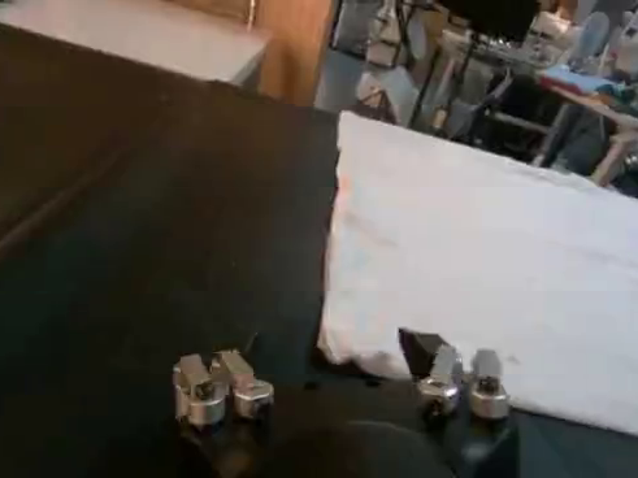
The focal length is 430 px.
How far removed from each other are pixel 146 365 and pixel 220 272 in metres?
0.078

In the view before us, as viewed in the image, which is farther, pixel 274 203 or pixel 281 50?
pixel 281 50

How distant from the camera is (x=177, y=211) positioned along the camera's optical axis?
0.994ft

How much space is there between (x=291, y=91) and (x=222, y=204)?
873 millimetres

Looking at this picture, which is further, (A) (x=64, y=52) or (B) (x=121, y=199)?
(A) (x=64, y=52)

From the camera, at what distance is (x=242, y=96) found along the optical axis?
1.748ft

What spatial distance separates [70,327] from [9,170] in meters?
0.162

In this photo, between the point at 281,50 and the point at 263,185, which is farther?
the point at 281,50

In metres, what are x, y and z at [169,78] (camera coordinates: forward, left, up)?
(0.527, 0.185, 0.199)

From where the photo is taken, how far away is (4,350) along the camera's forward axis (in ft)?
0.613

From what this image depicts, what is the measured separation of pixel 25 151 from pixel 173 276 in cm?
17.9

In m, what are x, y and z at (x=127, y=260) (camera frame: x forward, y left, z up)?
(0.252, 0.113, -0.013)

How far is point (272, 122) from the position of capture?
1.589 ft

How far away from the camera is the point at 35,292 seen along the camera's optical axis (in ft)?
0.709

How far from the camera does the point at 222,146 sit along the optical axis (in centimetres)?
40.8

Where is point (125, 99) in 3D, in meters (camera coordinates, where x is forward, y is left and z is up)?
(0.443, 0.202, 0.146)

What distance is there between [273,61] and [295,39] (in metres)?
0.102

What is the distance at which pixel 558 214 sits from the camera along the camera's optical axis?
1.471ft

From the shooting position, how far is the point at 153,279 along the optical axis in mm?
244

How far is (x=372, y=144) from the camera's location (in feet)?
1.646

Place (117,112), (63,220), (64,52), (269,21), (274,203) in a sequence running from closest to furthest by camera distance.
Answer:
1. (63,220)
2. (274,203)
3. (117,112)
4. (64,52)
5. (269,21)

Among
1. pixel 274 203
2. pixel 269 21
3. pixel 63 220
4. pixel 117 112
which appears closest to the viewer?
pixel 63 220

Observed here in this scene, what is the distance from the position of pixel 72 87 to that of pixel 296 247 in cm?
31.8
